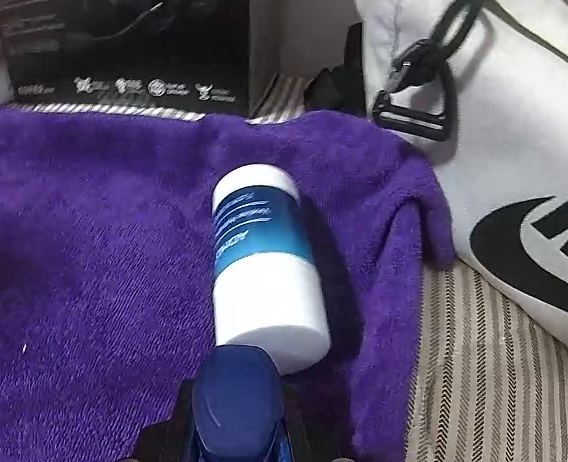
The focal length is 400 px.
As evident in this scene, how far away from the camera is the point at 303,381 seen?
131 mm

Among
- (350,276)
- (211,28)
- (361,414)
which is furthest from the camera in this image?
(211,28)

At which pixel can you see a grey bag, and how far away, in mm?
(553, 109), 111 mm

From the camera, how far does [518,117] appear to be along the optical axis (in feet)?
0.39

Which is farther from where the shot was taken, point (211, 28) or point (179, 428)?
point (211, 28)

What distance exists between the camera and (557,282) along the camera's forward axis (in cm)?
13.3

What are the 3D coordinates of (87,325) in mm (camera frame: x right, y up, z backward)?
(-76, -35, -138)

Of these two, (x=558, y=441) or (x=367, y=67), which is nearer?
(x=558, y=441)

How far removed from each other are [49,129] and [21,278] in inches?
3.59

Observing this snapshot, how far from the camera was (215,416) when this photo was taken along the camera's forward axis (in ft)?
0.29

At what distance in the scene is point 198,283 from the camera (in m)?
0.16

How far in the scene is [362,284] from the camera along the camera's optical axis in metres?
0.16

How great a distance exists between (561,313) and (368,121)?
4.76 inches

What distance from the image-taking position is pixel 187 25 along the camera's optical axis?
0.719 feet

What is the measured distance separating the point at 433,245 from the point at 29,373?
0.570ft

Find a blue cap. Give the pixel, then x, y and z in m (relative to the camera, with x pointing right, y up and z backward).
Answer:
(238, 408), at (-0.011, -0.043, -0.091)

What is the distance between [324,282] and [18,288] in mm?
134

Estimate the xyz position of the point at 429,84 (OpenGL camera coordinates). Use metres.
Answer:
(0.055, 0.056, -0.137)

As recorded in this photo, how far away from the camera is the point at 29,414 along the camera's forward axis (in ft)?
0.36
